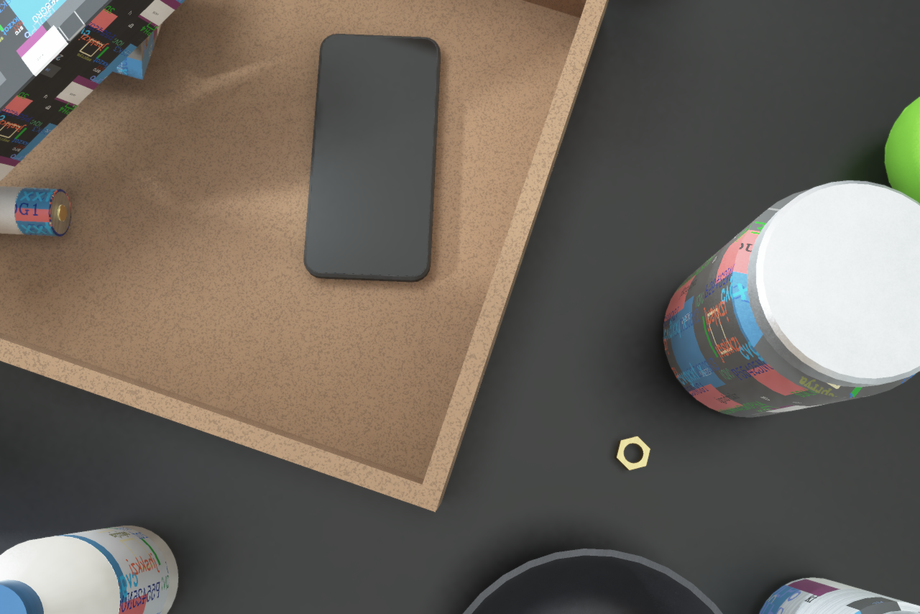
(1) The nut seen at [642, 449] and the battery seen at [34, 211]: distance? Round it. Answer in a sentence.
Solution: In the real scene, the nut seen at [642, 449] and the battery seen at [34, 211] are separated by 14in, point to point.
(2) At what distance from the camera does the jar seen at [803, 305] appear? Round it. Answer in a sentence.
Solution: In camera coordinates, the jar seen at [803, 305] has a depth of 13in.
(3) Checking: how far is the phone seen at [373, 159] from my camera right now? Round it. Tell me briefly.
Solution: The depth at the phone seen at [373, 159] is 19in.
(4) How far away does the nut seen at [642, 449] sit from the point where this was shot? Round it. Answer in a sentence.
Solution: From where the picture was taken, the nut seen at [642, 449] is about 18in away.
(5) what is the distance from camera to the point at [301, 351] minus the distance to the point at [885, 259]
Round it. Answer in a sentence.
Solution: Behind the point at [885, 259], at a greater camera distance, sits the point at [301, 351], by 6in.
